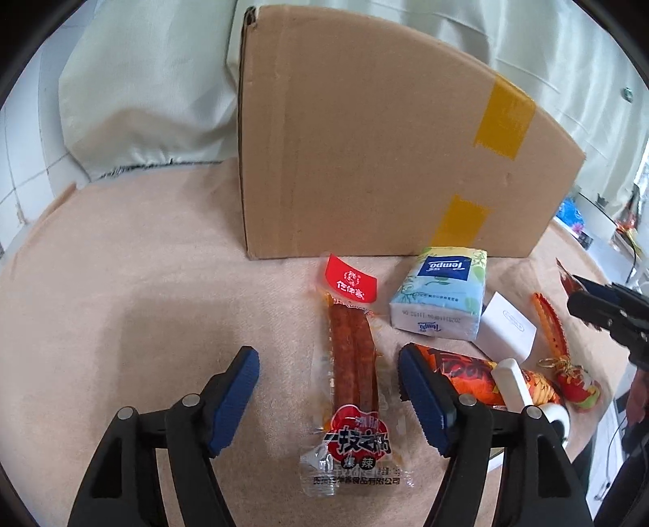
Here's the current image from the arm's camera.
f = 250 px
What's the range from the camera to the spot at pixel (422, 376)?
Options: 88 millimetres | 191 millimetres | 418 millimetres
88 millimetres
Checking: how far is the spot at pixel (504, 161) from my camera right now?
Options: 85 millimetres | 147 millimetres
147 millimetres
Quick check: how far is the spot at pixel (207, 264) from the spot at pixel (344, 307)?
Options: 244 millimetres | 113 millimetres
113 millimetres
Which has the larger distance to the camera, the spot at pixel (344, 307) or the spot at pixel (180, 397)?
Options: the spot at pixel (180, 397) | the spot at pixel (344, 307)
the spot at pixel (344, 307)
